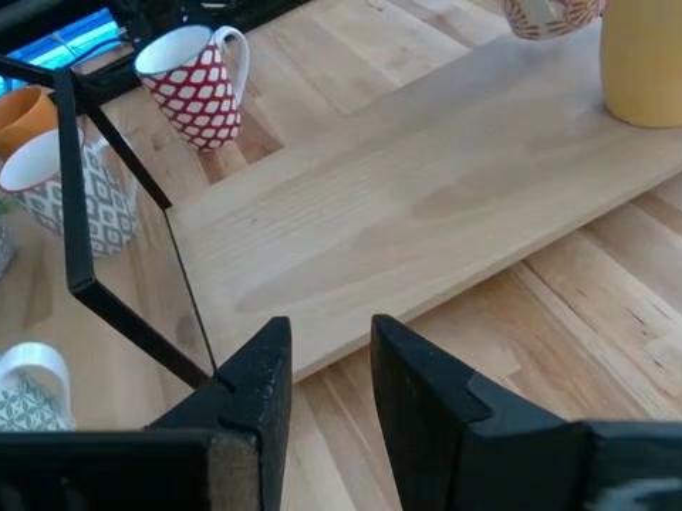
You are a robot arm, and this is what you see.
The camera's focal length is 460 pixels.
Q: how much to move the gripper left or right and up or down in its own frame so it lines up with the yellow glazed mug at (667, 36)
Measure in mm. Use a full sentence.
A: The sideways and vertical offset from the gripper's axis to the yellow glazed mug at (667, 36) is 193 millimetres right and 80 millimetres up.
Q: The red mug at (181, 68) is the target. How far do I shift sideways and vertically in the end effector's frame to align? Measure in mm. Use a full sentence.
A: To line the gripper up with the red mug at (181, 68) in its own frame, it should move 111 millimetres left and 69 millimetres up.
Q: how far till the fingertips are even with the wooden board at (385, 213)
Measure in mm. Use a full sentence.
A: In the pointing direction, the distance still to close between the jaws and the wooden board at (385, 213) is 219 millimetres.
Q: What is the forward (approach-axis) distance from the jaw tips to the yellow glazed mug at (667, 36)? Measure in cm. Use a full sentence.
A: Along where the gripper points, the separation between its tips and the yellow glazed mug at (667, 36) is 17.8 centimetres.
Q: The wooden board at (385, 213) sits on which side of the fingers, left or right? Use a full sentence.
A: With the gripper as reference, the wooden board at (385, 213) sits to the right.
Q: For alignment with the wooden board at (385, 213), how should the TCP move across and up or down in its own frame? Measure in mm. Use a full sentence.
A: Aligning the claw with the wooden board at (385, 213) in the gripper's own frame takes 58 millimetres right and 30 millimetres down.
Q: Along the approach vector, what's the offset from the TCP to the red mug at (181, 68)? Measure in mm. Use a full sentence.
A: Projected onto the approach axis, the distance from the fingertips to the red mug at (181, 68) comes to 370 millimetres.
